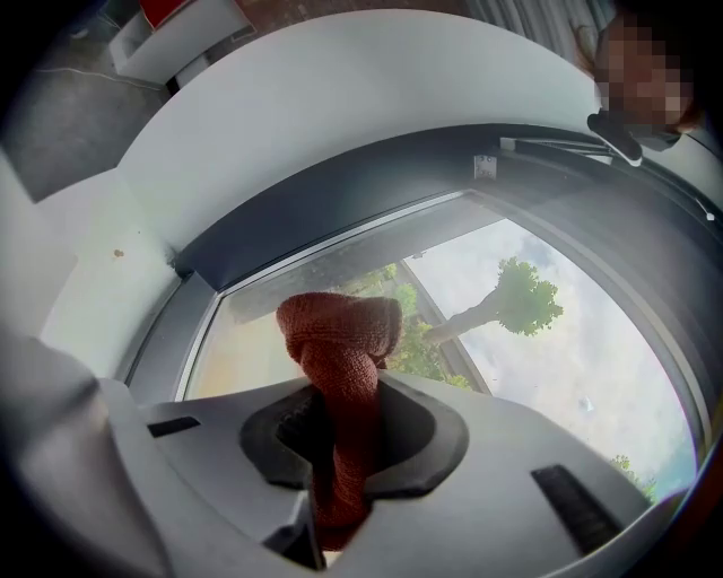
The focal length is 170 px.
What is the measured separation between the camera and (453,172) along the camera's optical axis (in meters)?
0.253

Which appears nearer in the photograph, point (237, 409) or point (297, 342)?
point (237, 409)

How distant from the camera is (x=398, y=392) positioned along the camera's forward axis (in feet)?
0.240

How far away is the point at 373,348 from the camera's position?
8.3 cm

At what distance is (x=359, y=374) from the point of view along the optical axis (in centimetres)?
7.6

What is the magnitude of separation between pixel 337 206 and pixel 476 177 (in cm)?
27.3

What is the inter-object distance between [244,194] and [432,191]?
0.335 meters

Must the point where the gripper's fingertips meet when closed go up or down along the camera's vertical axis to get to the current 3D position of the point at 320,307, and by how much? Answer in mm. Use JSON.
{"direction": "up", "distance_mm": 42}

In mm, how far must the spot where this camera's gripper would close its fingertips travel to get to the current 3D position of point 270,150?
325

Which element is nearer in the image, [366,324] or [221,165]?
[366,324]

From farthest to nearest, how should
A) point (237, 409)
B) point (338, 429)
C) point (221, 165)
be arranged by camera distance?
1. point (221, 165)
2. point (338, 429)
3. point (237, 409)

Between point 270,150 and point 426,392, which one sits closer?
point 426,392

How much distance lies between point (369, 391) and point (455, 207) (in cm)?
34.5

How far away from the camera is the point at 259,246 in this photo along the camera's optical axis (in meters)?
0.278

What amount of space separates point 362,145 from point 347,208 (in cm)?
11.4

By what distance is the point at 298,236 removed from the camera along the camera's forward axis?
0.283 meters

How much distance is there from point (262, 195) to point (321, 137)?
13.5cm

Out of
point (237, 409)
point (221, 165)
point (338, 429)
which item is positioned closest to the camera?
point (237, 409)

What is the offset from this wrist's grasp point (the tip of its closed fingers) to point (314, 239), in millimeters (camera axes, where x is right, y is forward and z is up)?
(-71, 186, 134)

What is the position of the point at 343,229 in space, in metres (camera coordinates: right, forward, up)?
(-0.025, 0.290, 0.098)

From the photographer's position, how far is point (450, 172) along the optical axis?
0.252m

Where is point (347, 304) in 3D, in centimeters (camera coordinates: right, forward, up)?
(-0.6, 9.0, -1.0)

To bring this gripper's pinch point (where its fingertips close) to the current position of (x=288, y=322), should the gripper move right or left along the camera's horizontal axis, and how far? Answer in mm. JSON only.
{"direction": "left", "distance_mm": 30}

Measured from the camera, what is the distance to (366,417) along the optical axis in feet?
0.240

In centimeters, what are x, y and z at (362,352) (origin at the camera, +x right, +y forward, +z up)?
(0.2, 8.1, -3.3)

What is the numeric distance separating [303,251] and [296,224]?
51 millimetres

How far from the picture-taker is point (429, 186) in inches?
10.48
